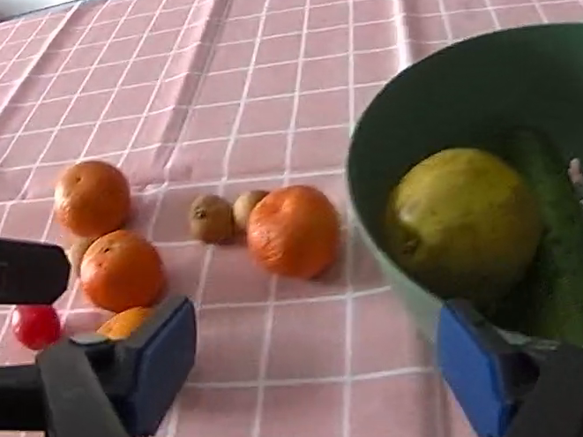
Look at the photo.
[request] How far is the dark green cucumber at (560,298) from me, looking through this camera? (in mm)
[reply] 242mm
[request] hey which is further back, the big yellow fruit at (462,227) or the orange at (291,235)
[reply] the orange
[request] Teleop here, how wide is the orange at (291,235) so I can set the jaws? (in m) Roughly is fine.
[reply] 0.04m
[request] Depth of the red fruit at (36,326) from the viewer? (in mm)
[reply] 303mm
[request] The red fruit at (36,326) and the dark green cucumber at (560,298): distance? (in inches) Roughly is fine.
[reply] 10in
